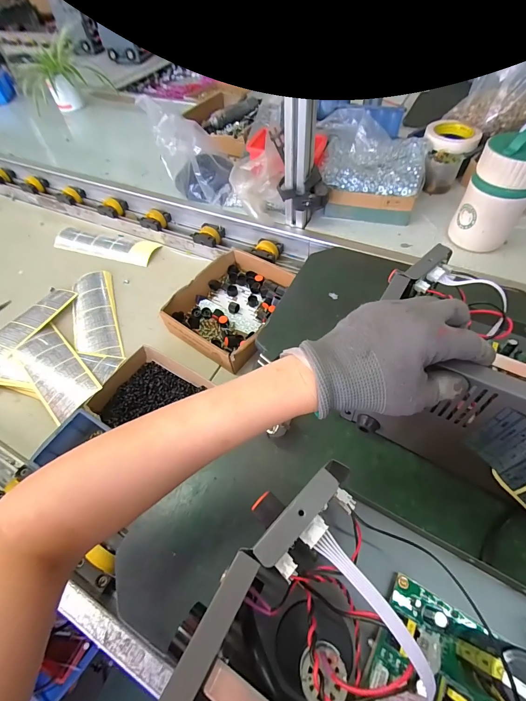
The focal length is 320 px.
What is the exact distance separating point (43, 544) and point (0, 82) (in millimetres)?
1761

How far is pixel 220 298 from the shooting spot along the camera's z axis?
0.651 m

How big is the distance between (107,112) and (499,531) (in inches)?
60.36

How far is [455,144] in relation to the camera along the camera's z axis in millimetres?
647

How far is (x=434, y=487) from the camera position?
344mm

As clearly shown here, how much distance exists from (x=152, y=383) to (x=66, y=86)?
1195 mm

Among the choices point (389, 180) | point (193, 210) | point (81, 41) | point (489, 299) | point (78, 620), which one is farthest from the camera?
point (81, 41)

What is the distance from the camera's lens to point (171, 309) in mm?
595

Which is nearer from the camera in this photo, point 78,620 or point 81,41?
point 78,620

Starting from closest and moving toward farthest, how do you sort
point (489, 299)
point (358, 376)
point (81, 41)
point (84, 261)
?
point (358, 376) → point (489, 299) → point (84, 261) → point (81, 41)

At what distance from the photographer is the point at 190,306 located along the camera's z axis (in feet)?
2.047

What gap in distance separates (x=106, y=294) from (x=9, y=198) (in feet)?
1.981

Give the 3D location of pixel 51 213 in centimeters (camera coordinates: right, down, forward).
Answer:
(-58.8, -38.2, 89.1)

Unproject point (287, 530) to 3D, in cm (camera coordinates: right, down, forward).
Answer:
(1.5, 10.7, 19.0)

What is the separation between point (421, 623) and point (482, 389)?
0.169 meters

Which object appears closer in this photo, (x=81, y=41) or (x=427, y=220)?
(x=427, y=220)

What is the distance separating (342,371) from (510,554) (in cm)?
26.9

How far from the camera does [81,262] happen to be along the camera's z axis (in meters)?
0.854

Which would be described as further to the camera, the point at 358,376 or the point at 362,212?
the point at 362,212

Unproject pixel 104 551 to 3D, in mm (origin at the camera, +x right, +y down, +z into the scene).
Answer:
(-178, 227, 361)

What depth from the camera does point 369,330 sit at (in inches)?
8.82

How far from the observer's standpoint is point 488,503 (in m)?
0.332

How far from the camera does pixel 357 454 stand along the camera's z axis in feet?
1.213
